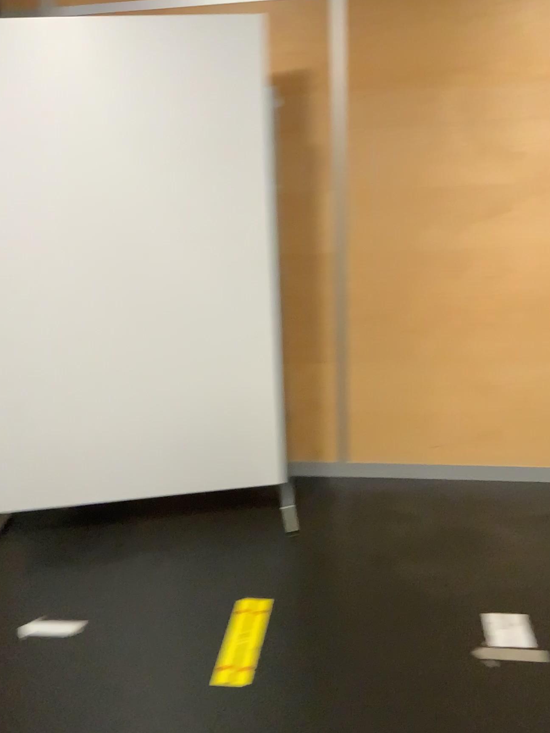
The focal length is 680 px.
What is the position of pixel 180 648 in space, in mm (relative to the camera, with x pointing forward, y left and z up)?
(2124, 297, -888)

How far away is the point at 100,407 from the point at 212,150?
3.54 feet

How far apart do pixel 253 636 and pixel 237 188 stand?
1568mm

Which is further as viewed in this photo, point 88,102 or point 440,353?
point 440,353

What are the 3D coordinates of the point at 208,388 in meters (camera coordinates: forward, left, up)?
(2.74, 0.27, -0.09)

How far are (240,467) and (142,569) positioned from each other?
587 millimetres

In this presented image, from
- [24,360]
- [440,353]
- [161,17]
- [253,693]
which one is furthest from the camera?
[440,353]

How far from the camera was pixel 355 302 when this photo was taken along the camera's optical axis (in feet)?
9.78

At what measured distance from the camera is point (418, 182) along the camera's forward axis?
2791 mm

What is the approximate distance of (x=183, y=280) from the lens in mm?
2594

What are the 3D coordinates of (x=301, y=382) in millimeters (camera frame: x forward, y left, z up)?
(3080, -119, -71)

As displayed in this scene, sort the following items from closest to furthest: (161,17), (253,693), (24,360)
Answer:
(253,693) → (161,17) → (24,360)

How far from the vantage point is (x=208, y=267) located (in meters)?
2.60

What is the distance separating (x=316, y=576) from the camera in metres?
2.47

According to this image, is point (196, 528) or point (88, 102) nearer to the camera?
point (88, 102)

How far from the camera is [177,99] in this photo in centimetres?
240

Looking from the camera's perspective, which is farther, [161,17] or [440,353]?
[440,353]

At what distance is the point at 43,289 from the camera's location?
2537mm

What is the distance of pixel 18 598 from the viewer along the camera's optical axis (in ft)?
7.93

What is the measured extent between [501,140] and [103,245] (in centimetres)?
160

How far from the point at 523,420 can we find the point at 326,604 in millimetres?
1310

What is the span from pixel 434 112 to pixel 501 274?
28.1 inches

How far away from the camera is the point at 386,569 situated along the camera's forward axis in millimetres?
2485
